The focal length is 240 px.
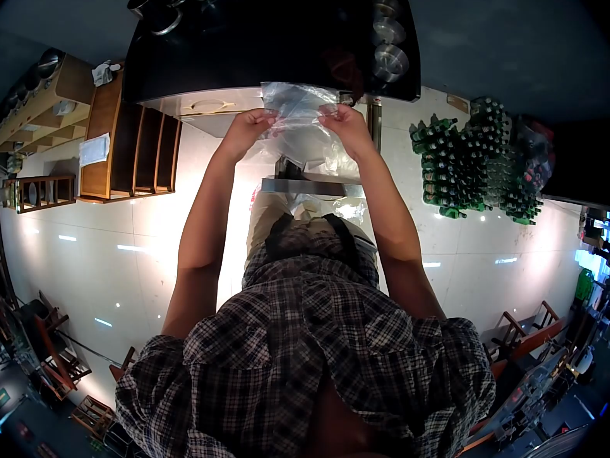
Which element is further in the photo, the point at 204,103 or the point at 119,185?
the point at 119,185

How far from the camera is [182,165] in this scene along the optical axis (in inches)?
53.16

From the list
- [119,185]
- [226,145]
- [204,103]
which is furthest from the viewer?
[119,185]

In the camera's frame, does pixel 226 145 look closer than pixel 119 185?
Yes

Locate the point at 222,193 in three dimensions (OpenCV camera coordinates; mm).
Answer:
(-140, -60, 383)

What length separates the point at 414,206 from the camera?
4.684 feet

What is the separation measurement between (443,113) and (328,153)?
126.7 cm

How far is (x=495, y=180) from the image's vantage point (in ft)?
4.372

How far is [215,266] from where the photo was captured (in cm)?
38.3

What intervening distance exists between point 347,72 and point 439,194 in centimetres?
111.7

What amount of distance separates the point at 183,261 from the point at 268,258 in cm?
16.7

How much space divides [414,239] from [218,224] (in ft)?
1.123

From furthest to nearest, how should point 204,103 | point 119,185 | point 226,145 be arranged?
point 119,185 > point 204,103 > point 226,145

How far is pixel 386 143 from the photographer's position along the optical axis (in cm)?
142.1

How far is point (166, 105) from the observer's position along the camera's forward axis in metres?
1.129

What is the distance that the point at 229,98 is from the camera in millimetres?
663

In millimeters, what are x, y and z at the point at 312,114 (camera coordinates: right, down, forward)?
(16, -219, 418)

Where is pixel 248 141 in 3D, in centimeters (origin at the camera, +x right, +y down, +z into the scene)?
(-9.9, -15.5, 39.4)

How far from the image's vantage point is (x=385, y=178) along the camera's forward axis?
0.398m

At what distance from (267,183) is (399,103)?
122.3 centimetres

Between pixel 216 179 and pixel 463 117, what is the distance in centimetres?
186.4

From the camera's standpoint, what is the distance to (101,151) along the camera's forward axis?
2.335ft
